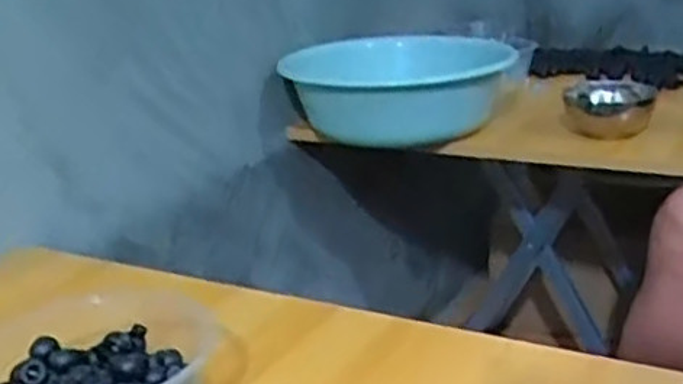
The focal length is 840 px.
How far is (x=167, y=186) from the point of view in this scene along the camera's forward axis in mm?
895

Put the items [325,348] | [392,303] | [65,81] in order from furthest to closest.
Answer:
[392,303] > [65,81] > [325,348]

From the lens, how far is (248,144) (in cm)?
99.3

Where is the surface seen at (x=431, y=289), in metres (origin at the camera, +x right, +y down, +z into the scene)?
(0.142, 0.154, 1.314)

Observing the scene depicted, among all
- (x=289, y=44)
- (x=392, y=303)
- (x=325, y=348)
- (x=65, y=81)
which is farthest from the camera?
(x=392, y=303)

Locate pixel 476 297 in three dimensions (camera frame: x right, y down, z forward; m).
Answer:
(0.220, 0.173, 1.353)

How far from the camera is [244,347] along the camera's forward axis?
1.855 ft

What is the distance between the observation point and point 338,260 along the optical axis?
3.876ft

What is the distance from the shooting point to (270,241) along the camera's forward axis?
42.33 inches

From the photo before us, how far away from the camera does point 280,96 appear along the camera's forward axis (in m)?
1.020

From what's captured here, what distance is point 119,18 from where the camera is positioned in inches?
31.64

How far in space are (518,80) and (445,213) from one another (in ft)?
0.890

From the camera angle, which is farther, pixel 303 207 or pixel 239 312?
pixel 303 207

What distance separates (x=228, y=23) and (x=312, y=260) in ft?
1.158

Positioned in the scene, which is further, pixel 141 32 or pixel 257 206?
pixel 257 206

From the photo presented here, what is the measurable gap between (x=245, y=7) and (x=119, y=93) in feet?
0.721

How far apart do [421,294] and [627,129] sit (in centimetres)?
53.0

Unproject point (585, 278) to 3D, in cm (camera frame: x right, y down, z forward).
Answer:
(37.0, 13.2, 124.8)

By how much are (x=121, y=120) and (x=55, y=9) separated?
0.128 m

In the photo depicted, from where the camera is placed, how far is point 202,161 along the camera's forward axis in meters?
0.932

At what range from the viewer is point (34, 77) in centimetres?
72.5

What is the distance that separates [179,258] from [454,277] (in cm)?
56.8
